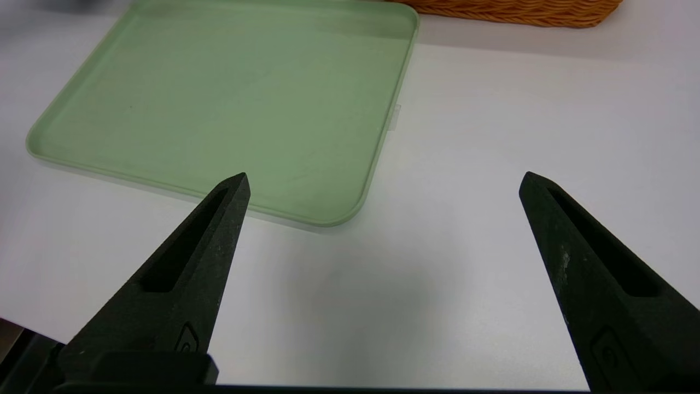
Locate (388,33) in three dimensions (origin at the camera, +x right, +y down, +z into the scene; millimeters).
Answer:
(38, -178, 379)

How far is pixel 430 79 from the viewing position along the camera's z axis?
1.133 feet

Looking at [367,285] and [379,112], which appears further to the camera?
[379,112]

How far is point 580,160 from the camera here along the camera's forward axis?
285 mm

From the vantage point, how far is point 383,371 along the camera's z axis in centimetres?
23.8

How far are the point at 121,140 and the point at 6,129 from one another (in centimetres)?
16.1

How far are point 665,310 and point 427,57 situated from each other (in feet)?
1.097

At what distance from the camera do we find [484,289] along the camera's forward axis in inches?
9.93

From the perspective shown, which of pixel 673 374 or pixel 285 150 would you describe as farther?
pixel 285 150

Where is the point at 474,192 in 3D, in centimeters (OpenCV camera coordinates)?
(9.9, -0.6, 28.6)

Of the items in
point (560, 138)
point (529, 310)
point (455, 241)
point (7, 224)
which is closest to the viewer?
point (529, 310)

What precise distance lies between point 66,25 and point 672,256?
71.2 cm

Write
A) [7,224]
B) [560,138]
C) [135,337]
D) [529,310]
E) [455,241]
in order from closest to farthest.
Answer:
[135,337], [529,310], [455,241], [560,138], [7,224]

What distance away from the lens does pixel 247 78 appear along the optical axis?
1.247ft

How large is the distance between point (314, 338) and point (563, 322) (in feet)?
0.558

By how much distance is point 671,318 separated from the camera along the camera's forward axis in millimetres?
66

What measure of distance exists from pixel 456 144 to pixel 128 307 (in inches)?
11.22

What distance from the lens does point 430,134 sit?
31.7 cm

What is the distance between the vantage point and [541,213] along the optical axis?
10.5cm

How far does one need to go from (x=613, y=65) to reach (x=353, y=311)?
32.1 centimetres

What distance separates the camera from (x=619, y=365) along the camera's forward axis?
0.070 metres

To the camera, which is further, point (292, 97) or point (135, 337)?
point (292, 97)

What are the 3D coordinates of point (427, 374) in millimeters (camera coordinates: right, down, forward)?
(50, 116, 234)
